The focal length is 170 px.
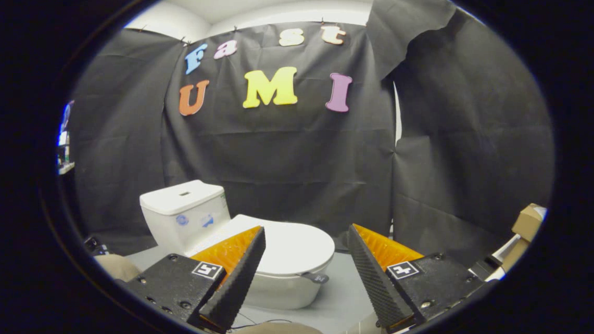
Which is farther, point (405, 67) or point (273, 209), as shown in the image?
point (273, 209)

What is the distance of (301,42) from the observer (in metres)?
0.922

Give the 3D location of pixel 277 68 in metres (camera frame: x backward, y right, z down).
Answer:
(-1.010, -0.155, -0.816)

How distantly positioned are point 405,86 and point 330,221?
3.730 feet

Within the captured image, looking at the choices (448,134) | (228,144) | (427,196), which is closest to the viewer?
(448,134)

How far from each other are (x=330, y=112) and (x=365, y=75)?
40.3 centimetres

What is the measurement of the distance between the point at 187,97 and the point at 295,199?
1329 mm

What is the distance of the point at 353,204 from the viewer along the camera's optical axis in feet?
3.503

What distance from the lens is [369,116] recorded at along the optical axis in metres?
0.936

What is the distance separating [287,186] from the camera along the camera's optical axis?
45.74 inches

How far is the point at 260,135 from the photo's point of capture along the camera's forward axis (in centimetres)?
109.9

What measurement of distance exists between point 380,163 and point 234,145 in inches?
38.65

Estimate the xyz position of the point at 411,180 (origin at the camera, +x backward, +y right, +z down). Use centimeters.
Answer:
(-69.4, 56.9, 8.1)

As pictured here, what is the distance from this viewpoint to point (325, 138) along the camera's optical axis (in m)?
1.074

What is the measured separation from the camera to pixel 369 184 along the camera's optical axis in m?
0.974

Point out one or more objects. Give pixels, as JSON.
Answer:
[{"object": "toilet lid", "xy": [293, 248]}, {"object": "grey floor", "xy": [343, 295]}, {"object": "thin dark cable", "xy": [274, 320]}, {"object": "bowl", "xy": [283, 290]}]

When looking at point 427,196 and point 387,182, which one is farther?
point 387,182

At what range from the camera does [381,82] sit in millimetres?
828
